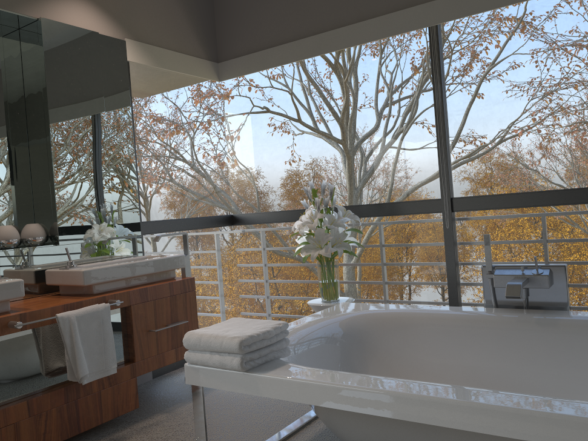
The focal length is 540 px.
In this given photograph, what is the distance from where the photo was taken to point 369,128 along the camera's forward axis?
5.84 metres

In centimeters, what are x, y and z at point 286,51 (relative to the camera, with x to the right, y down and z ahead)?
(-5, -127, 402)

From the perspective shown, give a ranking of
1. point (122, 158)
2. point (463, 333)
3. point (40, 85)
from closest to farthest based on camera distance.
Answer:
point (463, 333) < point (40, 85) < point (122, 158)

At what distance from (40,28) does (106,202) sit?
1085 mm

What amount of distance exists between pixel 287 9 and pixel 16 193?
2297mm

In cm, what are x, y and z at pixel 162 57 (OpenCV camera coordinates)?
(-96, -118, 389)

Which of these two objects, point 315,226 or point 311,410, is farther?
point 315,226

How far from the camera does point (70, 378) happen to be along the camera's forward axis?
2582 mm

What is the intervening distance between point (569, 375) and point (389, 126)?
3.76 meters

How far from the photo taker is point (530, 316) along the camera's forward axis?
2.54m

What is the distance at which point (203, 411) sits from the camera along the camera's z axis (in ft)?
6.93

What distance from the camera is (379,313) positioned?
290 centimetres

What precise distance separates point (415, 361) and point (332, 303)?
2.50 ft

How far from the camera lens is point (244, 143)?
704cm

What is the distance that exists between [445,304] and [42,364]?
5.11 metres

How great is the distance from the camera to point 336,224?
335cm

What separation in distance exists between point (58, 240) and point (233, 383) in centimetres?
166

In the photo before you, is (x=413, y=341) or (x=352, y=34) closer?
(x=413, y=341)

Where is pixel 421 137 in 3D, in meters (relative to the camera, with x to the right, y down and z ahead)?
(1.30, -0.84, 5.46)

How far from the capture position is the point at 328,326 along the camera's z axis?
276 centimetres

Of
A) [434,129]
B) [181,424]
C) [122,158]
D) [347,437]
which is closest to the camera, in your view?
[347,437]

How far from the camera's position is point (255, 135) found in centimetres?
694

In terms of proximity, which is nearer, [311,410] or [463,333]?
[463,333]
